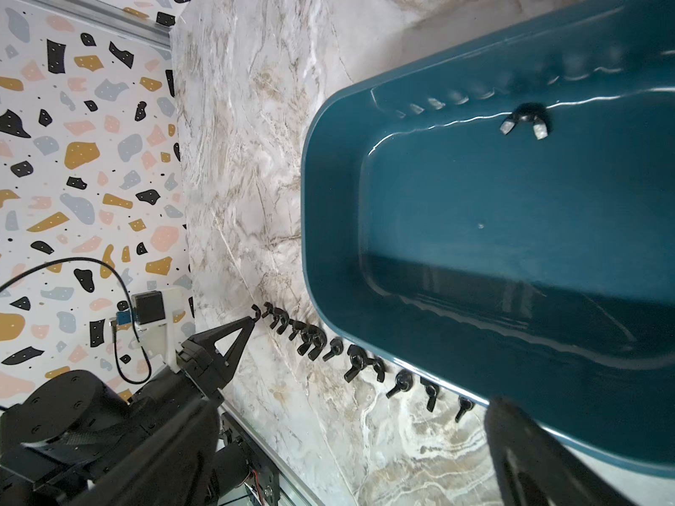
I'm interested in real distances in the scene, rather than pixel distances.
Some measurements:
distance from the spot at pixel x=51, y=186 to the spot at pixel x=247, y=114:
45 centimeters.
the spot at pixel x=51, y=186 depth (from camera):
57 centimeters.
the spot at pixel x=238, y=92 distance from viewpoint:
43 centimeters.
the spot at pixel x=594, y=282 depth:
15 centimeters.
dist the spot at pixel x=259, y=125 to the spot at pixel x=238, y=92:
8 centimeters.
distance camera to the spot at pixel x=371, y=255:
26 centimeters.
